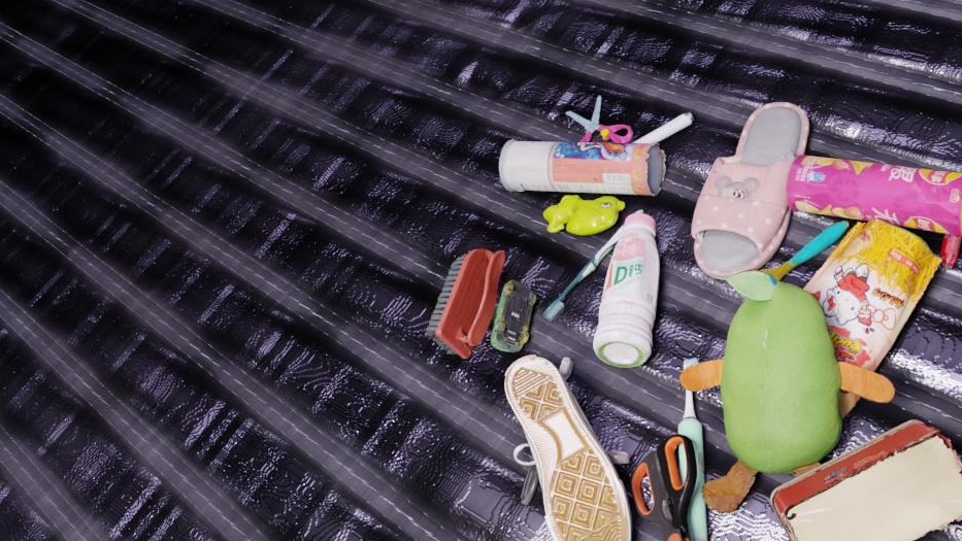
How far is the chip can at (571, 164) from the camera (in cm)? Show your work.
Opposite edges: (498, 164), (665, 169)
True size across the view ~ 22.2 cm
Size in the image = sqrt((665 - 498)**2 + (169 - 164)**2) = 167 px
Focal length ~ 950 px
Depth = focal length * true size / size in the image = 950 * 22.2 / 167 = 126.3 cm
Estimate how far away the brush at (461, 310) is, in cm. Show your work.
Opposite edges: (488, 249), (448, 352)
True size across the view ~ 14.0 cm
Size in the image = sqrt((488 - 448)**2 + (352 - 249)**2) = 110 px
Depth = focal length * true size / size in the image = 950 * 14.0 / 110 = 120.9 cm
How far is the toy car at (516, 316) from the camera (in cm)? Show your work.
Opposite edges: (520, 282), (506, 353)
True size across the view ~ 8.9 cm
Size in the image = sqrt((520 - 506)**2 + (353 - 282)**2) = 72 px
Depth = focal length * true size / size in the image = 950 * 8.9 / 72 = 117.4 cm
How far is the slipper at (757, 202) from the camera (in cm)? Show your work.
Opposite edges: (766, 103), (726, 277)
True size across the view ~ 22.0 cm
Size in the image = sqrt((766 - 726)**2 + (277 - 103)**2) = 179 px
Depth = focal length * true size / size in the image = 950 * 22.0 / 179 = 116.8 cm
